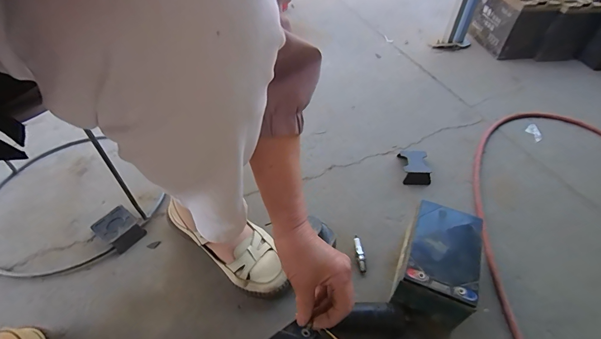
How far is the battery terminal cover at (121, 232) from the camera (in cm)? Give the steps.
Opposite edges: (102, 239), (133, 214)
True size ~ 7.2 cm
Apparent size = sqrt((133 - 102)**2 + (239 - 214)**2) = 40 px
Focal length ~ 320 px
Distance from the camera = focal length * true size / apparent size = 320 * 7.2 / 40 = 57.6 cm
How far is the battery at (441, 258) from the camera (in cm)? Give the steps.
Opposite edges: (457, 210), (428, 326)
True size ~ 18.7 cm
Apparent size = sqrt((457 - 428)**2 + (326 - 210)**2) = 120 px
Distance from the camera = focal length * true size / apparent size = 320 * 18.7 / 120 = 49.9 cm
